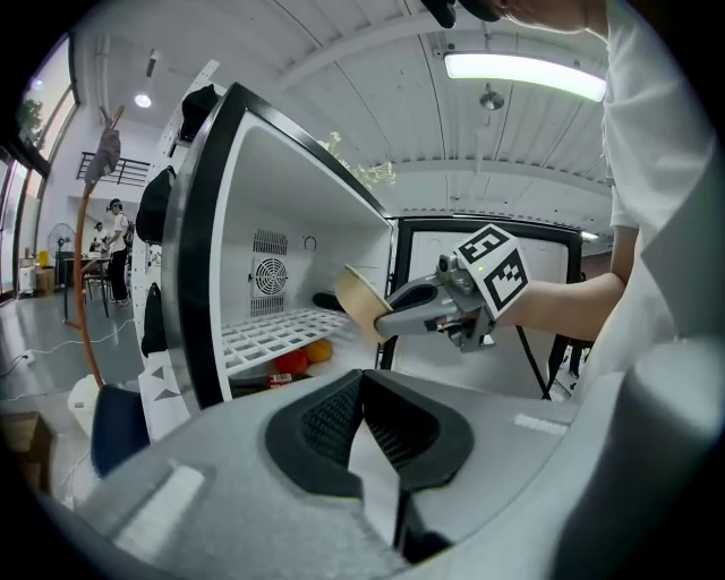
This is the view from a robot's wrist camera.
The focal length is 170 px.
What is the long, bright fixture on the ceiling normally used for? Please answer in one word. Lighting
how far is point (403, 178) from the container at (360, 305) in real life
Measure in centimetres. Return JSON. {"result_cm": 332.9}
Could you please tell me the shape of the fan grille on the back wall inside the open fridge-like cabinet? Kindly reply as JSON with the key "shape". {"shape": "round"}
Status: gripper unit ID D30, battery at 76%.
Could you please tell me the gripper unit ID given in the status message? The gripper unit ID is D30.
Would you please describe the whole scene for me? A person in a white top is using a hand-held gripper to hold a tan object in front of an open, white-lined cabinet that looks like a small fridge. Another gripper's dark jaws are in the foreground. Behind them is a bright indoor space with a white ceiling, a grey floor, large windows and people in the distance.
